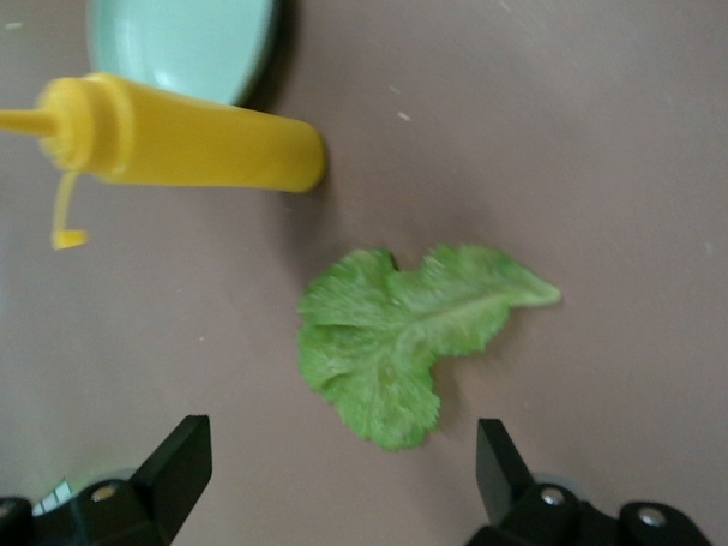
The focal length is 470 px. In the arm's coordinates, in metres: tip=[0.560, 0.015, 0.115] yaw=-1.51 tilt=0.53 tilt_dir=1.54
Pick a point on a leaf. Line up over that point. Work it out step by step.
Leaf: pixel (379, 323)
Spot straight below the gripper: (451, 357)
Offset right in the image ~ -0.046 m
Offset up in the image ~ 0.014 m
Image right, in the arm's axes = (cos(yaw), sin(yaw)) = (cos(-1.51), sin(-1.51)) = (0.061, -0.998)
Image up, in the arm's axes = (-sin(yaw), cos(yaw)) = (0.998, 0.061)
Move = offset right * image right + offset up * image up = -0.046 * (0.061, -0.998) + 0.014 * (0.998, 0.061) = (0.011, 0.047) m
Target = tip + move = (0.560, 0.015) + (0.011, 0.047) = (0.571, 0.062) m
Length of the move = sqrt(0.011**2 + 0.047**2) = 0.048 m
Lined up before moving (within 0.02 m)? 0.048 >= 0.02, so no
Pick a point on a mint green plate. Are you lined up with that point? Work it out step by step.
Mint green plate: pixel (190, 33)
Spot straight below the gripper: (451, 357)
Offset right in the image ~ -0.215 m
Offset up in the image ~ 0.222 m
Image right, in the arm's axes = (cos(yaw), sin(yaw)) = (cos(-1.51), sin(-1.51)) = (0.061, -0.998)
Image up, in the arm's axes = (-sin(yaw), cos(yaw)) = (0.998, 0.061)
Move = offset right * image right + offset up * image up = -0.215 * (0.061, -0.998) + 0.222 * (0.998, 0.061) = (0.208, 0.228) m
Target = tip + move = (0.560, 0.015) + (0.208, 0.228) = (0.768, 0.243) m
Length of the move = sqrt(0.208**2 + 0.228**2) = 0.309 m
Lined up (within 0.02 m)? 0.309 >= 0.02, so no
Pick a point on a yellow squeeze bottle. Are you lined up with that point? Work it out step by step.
Yellow squeeze bottle: pixel (120, 131)
Spot straight below the gripper: (451, 357)
Offset right in the image ~ -0.096 m
Offset up in the image ~ 0.112 m
Image right, in the arm's axes = (cos(yaw), sin(yaw)) = (cos(-1.51), sin(-1.51)) = (0.061, -0.998)
Image up, in the arm's axes = (-sin(yaw), cos(yaw)) = (0.998, 0.061)
Move = offset right * image right + offset up * image up = -0.096 * (0.061, -0.998) + 0.112 * (0.998, 0.061) = (0.106, 0.103) m
Target = tip + move = (0.560, 0.015) + (0.106, 0.103) = (0.666, 0.118) m
Length of the move = sqrt(0.106**2 + 0.103**2) = 0.148 m
Lined up (within 0.02 m)? 0.148 >= 0.02, so no
